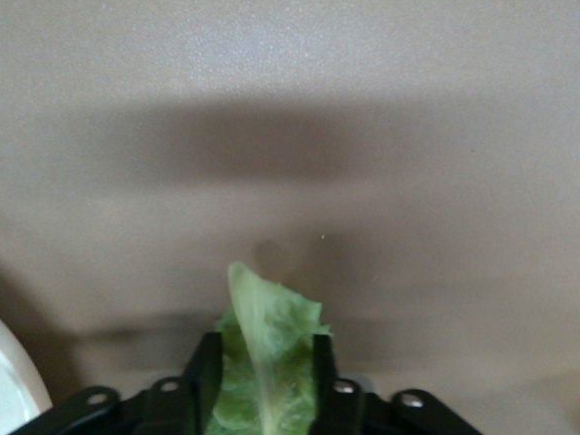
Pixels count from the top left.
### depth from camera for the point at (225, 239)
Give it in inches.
About 6.0 inches

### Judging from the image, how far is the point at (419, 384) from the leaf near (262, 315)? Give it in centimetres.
About 8.5 centimetres

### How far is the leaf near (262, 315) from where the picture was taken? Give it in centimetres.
About 14.1 centimetres

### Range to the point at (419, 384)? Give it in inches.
About 6.8 inches

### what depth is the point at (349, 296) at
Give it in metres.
About 0.160 metres

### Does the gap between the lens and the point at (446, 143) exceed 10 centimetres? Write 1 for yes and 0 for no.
1

